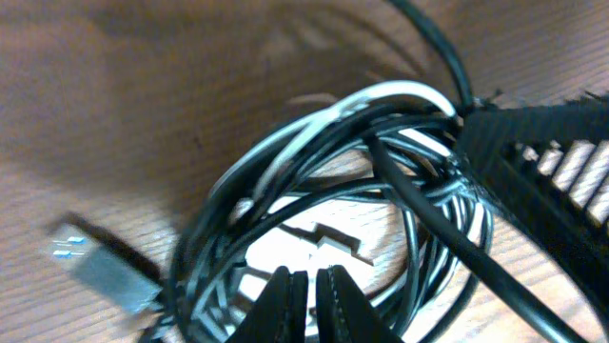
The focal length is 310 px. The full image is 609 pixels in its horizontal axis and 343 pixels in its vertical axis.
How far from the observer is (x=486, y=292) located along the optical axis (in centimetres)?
16.4

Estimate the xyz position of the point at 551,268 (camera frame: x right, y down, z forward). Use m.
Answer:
(0.135, 0.053, 0.169)

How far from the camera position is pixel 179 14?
99mm

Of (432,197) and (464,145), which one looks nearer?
(464,145)

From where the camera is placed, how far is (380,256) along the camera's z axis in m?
0.139

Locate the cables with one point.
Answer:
[395,90]

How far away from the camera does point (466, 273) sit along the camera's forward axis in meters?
0.156

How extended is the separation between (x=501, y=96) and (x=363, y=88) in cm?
6.5

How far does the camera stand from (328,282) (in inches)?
3.25

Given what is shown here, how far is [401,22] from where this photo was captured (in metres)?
0.116

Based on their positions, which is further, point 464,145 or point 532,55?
point 532,55

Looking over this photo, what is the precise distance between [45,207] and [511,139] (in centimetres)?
15.1

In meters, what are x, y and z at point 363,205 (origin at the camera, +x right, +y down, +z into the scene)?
(0.024, 0.014, 0.130)

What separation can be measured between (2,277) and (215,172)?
0.083 m

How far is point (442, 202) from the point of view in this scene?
0.413ft

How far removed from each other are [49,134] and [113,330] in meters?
0.079

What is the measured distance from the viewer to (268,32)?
0.107 metres

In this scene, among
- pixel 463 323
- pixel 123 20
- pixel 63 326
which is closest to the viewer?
pixel 123 20
